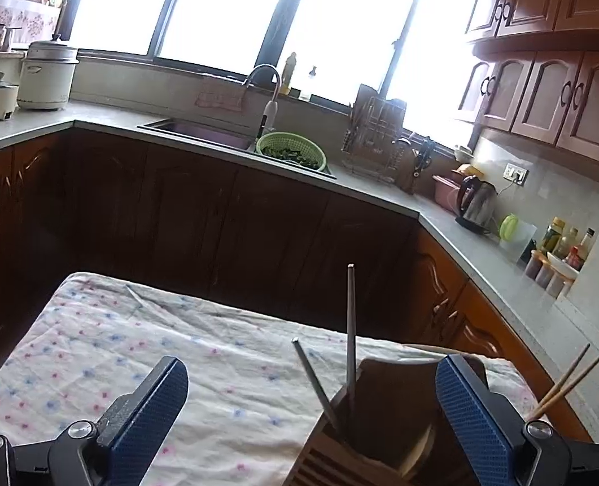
Operator: Give me the range from the camera to the spot at 424,120.
[A] 0.86 meters [B] 0.39 meters [C] 1.88 meters [D] 4.11 meters
Robot: C
Operator: Which is nearer to the camera, would you say: the spot at 318,68 or the spot at 148,330?
[A] the spot at 148,330 [B] the spot at 318,68
Robot: A
Operator: Report the depth value at the spot at 392,186.
[A] 1.65 meters [B] 1.13 meters
Robot: A
Operator: From this vantage point, how far off is the spot at 254,138?
[A] 0.84 meters [B] 1.67 meters
Robot: B
Operator: Estimate the distance between the camera and the spot at 138,40.
[A] 1.62 meters [B] 0.26 meters [C] 0.47 meters [D] 0.87 meters
Robot: A
